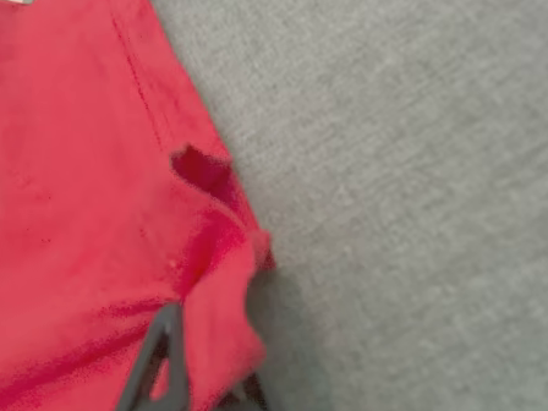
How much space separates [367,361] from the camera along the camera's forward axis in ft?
0.33

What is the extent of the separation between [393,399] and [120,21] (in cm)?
16.2

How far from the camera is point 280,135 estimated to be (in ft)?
0.47

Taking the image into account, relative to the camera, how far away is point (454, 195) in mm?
114

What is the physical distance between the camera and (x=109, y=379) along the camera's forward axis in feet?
0.40

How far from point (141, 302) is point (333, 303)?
40 mm

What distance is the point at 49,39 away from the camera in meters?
0.24

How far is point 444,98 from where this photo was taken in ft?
0.42

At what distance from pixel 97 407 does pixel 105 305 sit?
0.02 meters

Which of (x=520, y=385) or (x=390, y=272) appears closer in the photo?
(x=520, y=385)

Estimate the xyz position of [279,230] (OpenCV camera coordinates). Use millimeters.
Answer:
(1, 5, 127)

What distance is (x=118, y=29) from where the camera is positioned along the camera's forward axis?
0.677 feet

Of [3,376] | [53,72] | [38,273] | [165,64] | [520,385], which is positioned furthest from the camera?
[53,72]

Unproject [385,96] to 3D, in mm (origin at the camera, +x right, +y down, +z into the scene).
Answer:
(24, -23, 136)

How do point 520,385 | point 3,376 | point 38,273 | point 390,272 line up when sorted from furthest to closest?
point 38,273
point 3,376
point 390,272
point 520,385

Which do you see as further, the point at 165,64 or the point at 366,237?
the point at 165,64

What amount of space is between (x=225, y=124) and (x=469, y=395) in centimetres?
9.2

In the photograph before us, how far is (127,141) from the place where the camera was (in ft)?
0.54

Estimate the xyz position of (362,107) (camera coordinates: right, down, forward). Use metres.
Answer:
(0.019, -0.021, 0.138)

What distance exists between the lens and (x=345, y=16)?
0.525 feet

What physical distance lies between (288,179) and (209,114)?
0.04 meters

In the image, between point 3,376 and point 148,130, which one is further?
point 148,130
